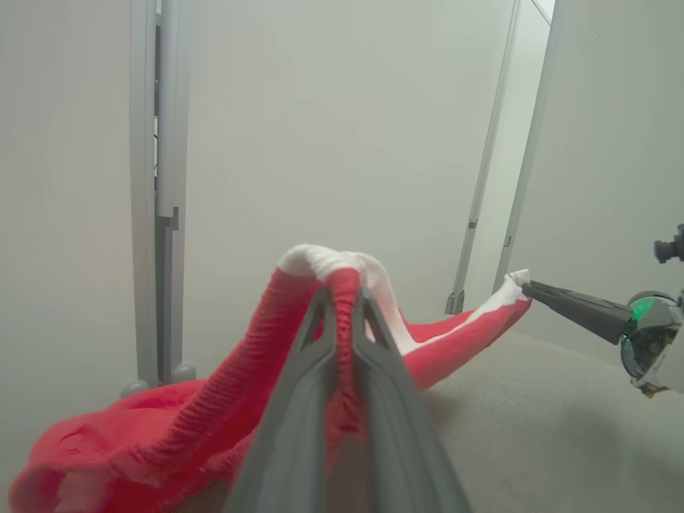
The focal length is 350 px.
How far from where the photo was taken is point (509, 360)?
1.455 ft

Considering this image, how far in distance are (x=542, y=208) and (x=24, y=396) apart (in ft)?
4.111

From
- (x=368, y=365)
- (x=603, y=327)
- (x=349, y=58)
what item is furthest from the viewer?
(x=349, y=58)

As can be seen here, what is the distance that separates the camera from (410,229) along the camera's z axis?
3.142 feet

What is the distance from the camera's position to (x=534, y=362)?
0.445 meters

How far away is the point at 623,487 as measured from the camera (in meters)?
0.237

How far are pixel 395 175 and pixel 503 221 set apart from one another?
528 mm

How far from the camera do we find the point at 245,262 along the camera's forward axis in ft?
2.012

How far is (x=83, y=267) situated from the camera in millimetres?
437

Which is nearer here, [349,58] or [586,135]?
[349,58]

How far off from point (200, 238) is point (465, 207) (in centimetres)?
89.7

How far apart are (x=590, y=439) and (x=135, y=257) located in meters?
0.562

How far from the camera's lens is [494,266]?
3.941ft

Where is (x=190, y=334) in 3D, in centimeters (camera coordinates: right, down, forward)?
(-24.6, 12.8, 56.9)

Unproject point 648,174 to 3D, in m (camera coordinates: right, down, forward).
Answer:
(0.806, -0.218, 0.884)

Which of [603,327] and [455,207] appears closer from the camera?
[603,327]

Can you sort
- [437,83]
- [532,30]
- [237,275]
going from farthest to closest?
[532,30]
[437,83]
[237,275]

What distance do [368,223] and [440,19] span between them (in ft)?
1.715

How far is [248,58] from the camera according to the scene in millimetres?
536

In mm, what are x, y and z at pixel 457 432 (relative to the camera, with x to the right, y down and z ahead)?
(97, 147, 282)

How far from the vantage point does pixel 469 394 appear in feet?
1.134

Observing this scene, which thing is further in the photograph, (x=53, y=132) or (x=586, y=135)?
(x=586, y=135)

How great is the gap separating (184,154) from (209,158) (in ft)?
0.118
